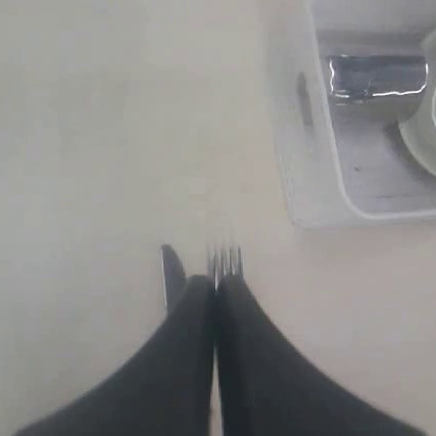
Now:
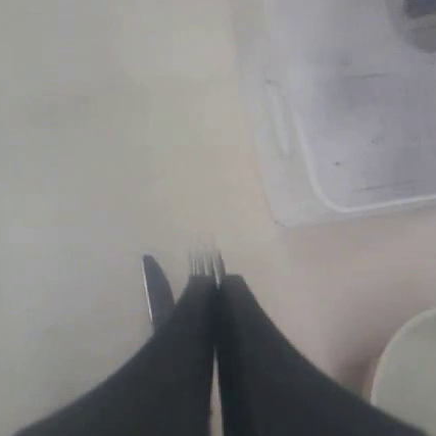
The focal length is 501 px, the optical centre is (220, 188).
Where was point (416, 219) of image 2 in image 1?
[432, 230]
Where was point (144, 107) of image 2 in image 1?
[173, 96]
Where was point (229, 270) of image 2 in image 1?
[245, 266]
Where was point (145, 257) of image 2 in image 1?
[164, 247]
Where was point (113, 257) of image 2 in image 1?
[133, 244]
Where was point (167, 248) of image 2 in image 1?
[187, 239]
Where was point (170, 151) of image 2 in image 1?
[195, 142]
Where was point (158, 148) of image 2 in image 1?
[185, 138]
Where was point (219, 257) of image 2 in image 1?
[236, 252]
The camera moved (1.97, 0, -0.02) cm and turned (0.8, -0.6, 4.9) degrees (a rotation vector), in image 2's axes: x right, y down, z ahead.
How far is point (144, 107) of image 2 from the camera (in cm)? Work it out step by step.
In image 1: (173, 96)
Lens distortion: small
Corrected for the turn = (173, 96) rotated by (-0.8, 0.6, -4.9) degrees = (171, 107)
Disparity in x = 171 - 144 = 27 px
Pixels from centre = 171 - 220 = -49 px
Depth = (focal length · move right - pixels from centre · move ahead) / disparity = (501 · 1.97 - (-49) · (-0.02)) / 27 = (986.97 - 0.98) / 27 = 985.99 / 27 = 36.5 cm
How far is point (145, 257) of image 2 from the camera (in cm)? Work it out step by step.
In image 1: (164, 247)
Lens distortion: small
Corrected for the turn = (164, 247) rotated by (-0.8, 0.6, -4.9) degrees = (175, 258)
Disparity in x = 175 - 145 = 30 px
Pixels from centre = 175 - 220 = -45 px
Depth = (focal length · move right - pixels from centre · move ahead) / disparity = (501 · 1.97 - (-45) · (-0.02)) / 30 = (986.97 - 0.9) / 30 = 986.07 / 30 = 32.9 cm
